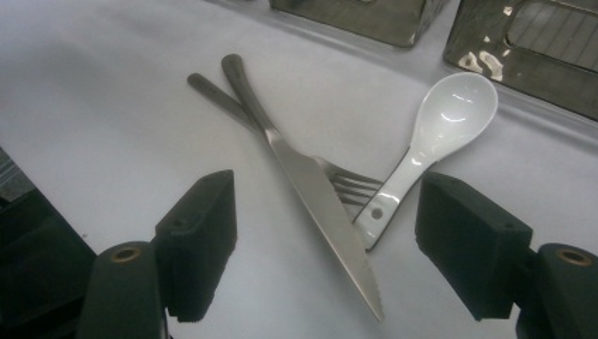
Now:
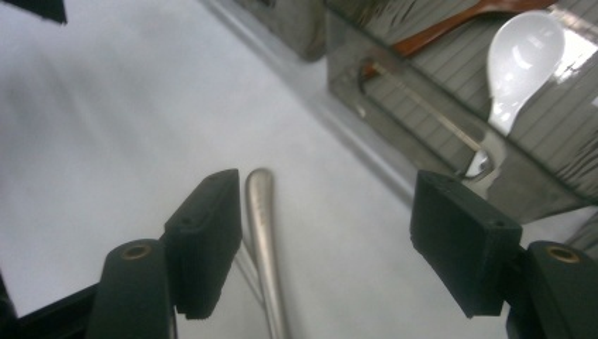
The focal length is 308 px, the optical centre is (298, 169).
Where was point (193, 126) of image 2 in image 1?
[174, 48]
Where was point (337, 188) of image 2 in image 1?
[291, 55]
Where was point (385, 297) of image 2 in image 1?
[342, 101]
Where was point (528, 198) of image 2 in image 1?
out of view
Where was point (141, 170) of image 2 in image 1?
[136, 81]
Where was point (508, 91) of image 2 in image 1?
out of view
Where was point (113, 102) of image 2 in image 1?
[105, 50]
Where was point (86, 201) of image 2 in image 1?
[92, 109]
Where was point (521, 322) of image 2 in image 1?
on the gripper
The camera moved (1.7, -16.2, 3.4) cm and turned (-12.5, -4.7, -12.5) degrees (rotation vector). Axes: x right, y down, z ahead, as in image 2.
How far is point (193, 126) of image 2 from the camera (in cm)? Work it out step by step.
Match in image 1: (174, 48)
Lens distortion: small
Corrected for the turn = (174, 48) rotated by (12.5, 4.7, 12.5) degrees = (228, -58)
Shift in y = -58 - 126 = -184 px
Pixels from centre = -58 - 169 = -227 px
Depth = (focal length * move down - pixels from centre * move ahead) / shift = (308 * (-16.2) - (-227) * 3.4) / (-184) = (-4989.6 - (-771.8)) / (-184) = -4217.8 / (-184) = 22.9 cm
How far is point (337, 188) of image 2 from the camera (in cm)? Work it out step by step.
Match in image 1: (291, 55)
Lens distortion: small
Corrected for the turn = (291, 55) rotated by (12.5, 4.7, 12.5) degrees = (353, -26)
Shift in y = -26 - 188 = -214 px
Pixels from centre = -26 - 169 = -195 px
Depth = (focal length * move down - pixels from centre * move ahead) / shift = (308 * (-16.2) - (-195) * 3.4) / (-214) = (-4989.6 - (-663)) / (-214) = -4326.6 / (-214) = 20.2 cm
